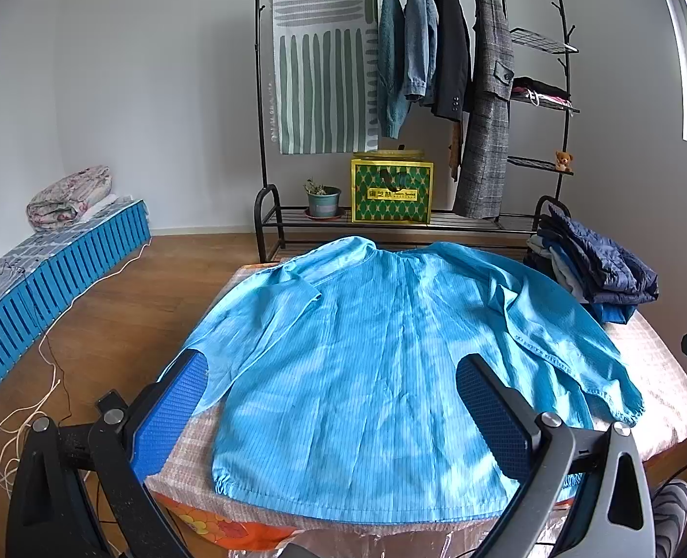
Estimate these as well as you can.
Between pixel column 296, row 397 and pixel column 290, row 92, how far is it?
[A] 111 cm [B] 54 cm [C] 230 cm
A
How far does pixel column 505, row 448 sit from pixel column 289, row 83?
[A] 128 cm [B] 191 cm [C] 427 cm [D] 286 cm
A
Distance of pixel column 196, row 89 from the lens?
[A] 135 cm [B] 257 cm [C] 71 cm [D] 37 cm
A
Tell me how far into the scene pixel column 307, row 373 sits, measured from the camera.
[A] 49 cm [B] 95 cm [C] 25 cm
A
How far back from the lens is pixel column 296, row 397?
[A] 100 cm [B] 30 cm [C] 67 cm [D] 45 cm
D
How far into the scene is pixel column 289, row 83, counting from the camera?
[A] 101 cm [B] 40 cm [C] 63 cm
A
Next, the distance between pixel column 307, row 373 and pixel column 196, row 89.
[A] 417 cm [B] 269 cm [C] 173 cm
C
